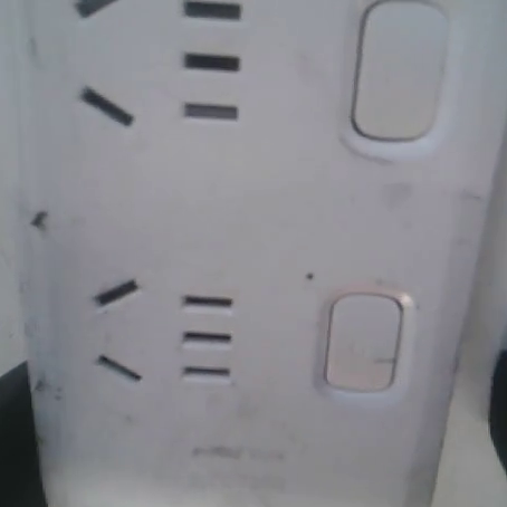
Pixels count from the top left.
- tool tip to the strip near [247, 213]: 2 inches.
